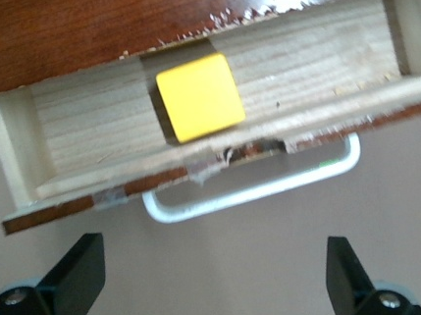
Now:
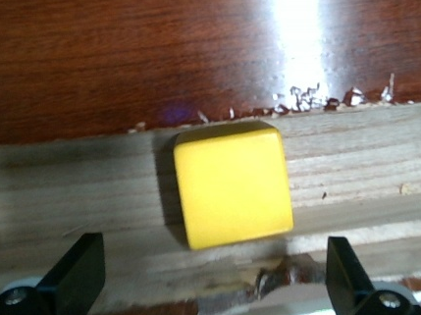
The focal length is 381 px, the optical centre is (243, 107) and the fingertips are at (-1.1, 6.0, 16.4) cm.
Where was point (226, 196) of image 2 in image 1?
[195, 102]
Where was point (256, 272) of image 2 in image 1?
[224, 149]
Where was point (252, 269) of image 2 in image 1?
[222, 149]
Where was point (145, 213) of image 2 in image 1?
[151, 137]
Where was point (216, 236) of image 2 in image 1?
[194, 129]
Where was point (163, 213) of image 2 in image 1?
[163, 135]
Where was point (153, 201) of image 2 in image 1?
[155, 128]
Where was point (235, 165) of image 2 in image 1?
[197, 81]
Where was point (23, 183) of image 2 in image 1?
[64, 130]
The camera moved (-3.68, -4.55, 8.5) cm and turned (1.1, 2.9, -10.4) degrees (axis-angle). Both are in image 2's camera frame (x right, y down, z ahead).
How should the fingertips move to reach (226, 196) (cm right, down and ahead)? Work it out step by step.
Same point in image 1: (195, 102)
Lens distortion: small
Without the rotation = (195, 102) rotated by (-1.1, -2.9, 10.4) degrees = (176, 99)
Disparity in y = 99 - 196 = -97 px
Pixels from centre = 99 - 107 = -8 px
Depth = (focal length * move down - pixels from centre * move ahead) / disparity = (381 * (-4.55) - (-8) * 8.5) / (-97) = (-1733.55 - (-68)) / (-97) = -1665.55 / (-97) = 17.2 cm
Right of the camera = (x - centre x) * depth / focal length = (226 - 243) * 17.2 / 381 = -0.8 cm
Down from the camera = (y - centre y) * depth / focal length = (196 - 107) * 17.2 / 381 = 4.0 cm
Offset = (right, down, depth) - fingertips = (-0.8, 4.0, 17.2) - (-1.1, 6.0, 16.4) = (0.3, -2.0, 0.8) cm
Between the fingers? no
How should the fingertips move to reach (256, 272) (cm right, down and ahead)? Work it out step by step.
Same point in image 1: (224, 149)
Lens distortion: small
Without the rotation = (224, 149) rotated by (-1.1, -2.9, 10.4) degrees = (197, 151)
Disparity in y = 151 - 272 = -121 px
Pixels from centre = 151 - 107 = 44 px
Depth = (focal length * move down - pixels from centre * move ahead) / disparity = (381 * (-4.55) - 44 * 8.5) / (-121) = (-1733.55 - 374) / (-121) = -2107.55 / (-121) = 17.4 cm
Right of the camera = (x - centre x) * depth / focal length = (256 - 243) * 17.4 / 381 = 0.6 cm
Down from the camera = (y - centre y) * depth / focal length = (272 - 107) * 17.4 / 381 = 7.5 cm
Offset = (right, down, depth) - fingertips = (0.6, 7.5, 17.4) - (-1.1, 6.0, 16.4) = (1.7, 1.5, 1.0) cm
Between the fingers? maybe
